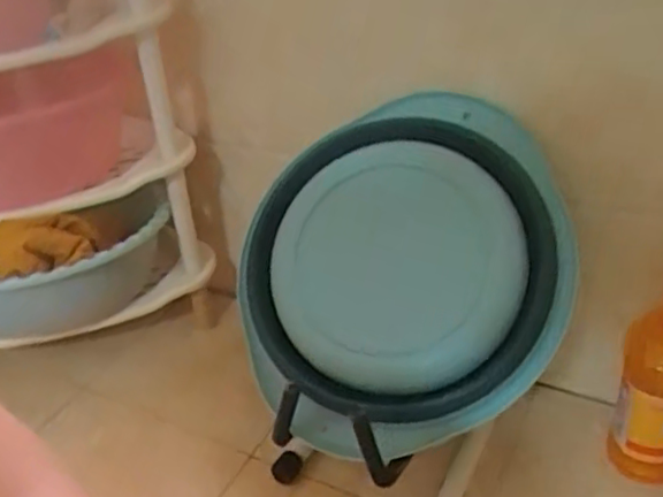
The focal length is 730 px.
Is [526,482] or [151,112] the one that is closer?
[526,482]

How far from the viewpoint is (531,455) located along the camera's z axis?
899mm

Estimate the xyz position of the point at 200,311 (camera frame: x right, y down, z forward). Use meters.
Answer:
(-0.216, 0.104, 1.206)

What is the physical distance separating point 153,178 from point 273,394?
367 millimetres

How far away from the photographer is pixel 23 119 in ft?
3.465

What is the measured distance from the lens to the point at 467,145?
31.24 inches

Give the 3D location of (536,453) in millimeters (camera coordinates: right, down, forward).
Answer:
(251, 252, 902)

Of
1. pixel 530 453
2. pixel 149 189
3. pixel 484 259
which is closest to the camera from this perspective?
pixel 484 259

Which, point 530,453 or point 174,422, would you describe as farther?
point 174,422

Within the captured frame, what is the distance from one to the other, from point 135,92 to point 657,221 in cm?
68.6

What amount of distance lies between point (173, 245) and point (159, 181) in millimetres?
194

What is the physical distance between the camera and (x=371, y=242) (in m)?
0.868

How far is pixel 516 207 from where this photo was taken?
0.771 metres

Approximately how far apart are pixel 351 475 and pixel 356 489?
0.017 m

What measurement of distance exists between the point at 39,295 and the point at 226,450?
0.317 metres

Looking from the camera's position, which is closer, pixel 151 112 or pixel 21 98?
pixel 151 112

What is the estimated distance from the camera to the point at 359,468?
2.923 ft

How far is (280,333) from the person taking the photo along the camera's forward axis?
798 millimetres

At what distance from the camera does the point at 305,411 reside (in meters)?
0.792

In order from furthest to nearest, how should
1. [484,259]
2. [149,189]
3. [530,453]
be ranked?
[149,189], [530,453], [484,259]

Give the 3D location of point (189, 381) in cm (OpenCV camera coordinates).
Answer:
(-20.5, 19.2, 105.2)

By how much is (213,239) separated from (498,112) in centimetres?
51.5

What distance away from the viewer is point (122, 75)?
0.992 m
